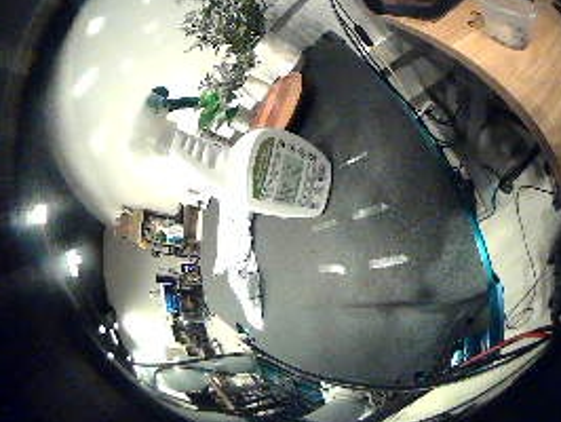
the spot at column 292, row 131 depth from viewpoint (m) ... 0.338
lens-to-spot at column 346, row 165 distance (m) ... 0.208
camera-nearest of the spot at column 292, row 298 and the spot at column 228, row 79 ... spot at column 292, row 298
camera-to-spot at column 304, row 222 distance (m) ... 0.271
estimated 3D distance, the spot at column 321, row 104 to the spot at column 289, row 285 (m) ... 0.359
the spot at column 321, row 104 depth from viewpoint (m) ... 0.268
camera depth of the spot at column 289, row 285 (m) ... 0.288
